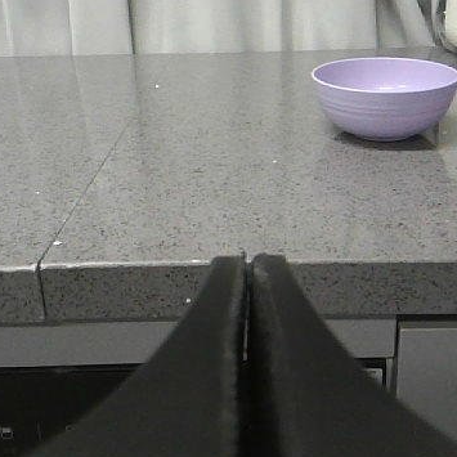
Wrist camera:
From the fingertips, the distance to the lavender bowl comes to 0.44 m.
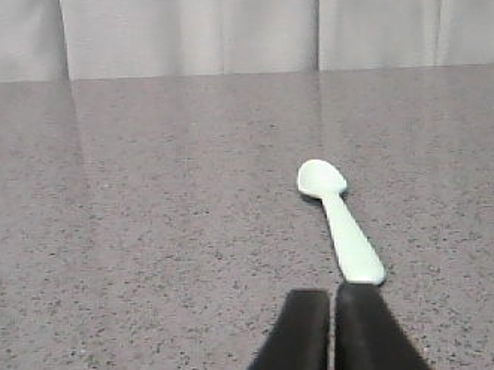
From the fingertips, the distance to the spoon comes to 0.37 m.
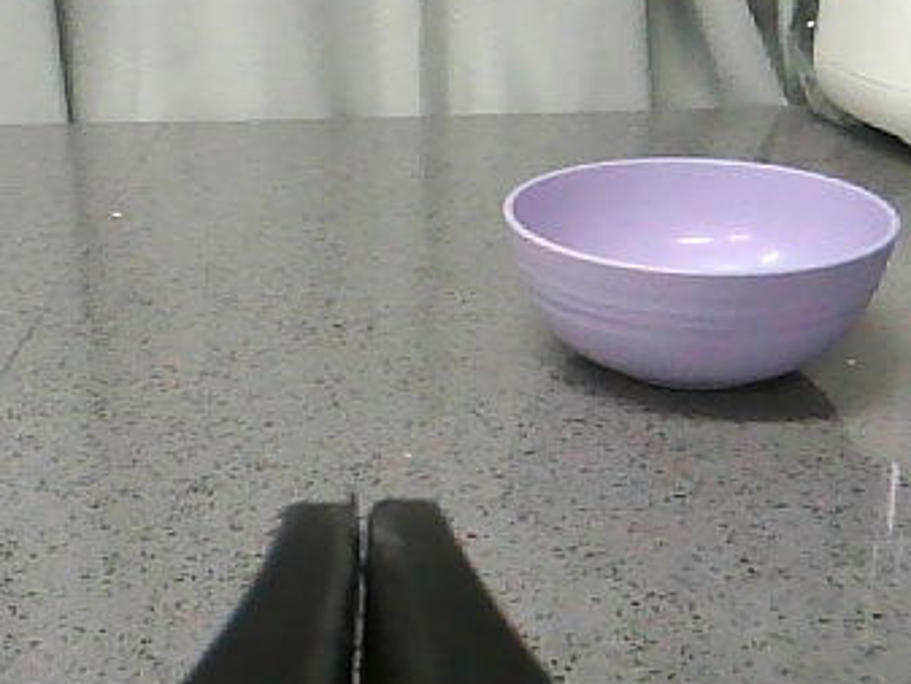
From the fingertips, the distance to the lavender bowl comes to 0.32 m.
